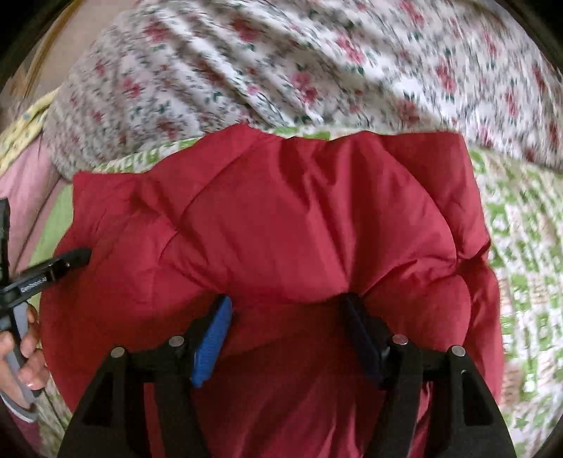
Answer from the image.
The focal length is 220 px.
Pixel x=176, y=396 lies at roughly 47 millimetres from the camera.
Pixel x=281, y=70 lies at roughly 216 millimetres from the camera.
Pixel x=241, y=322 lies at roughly 112 millimetres from the camera.
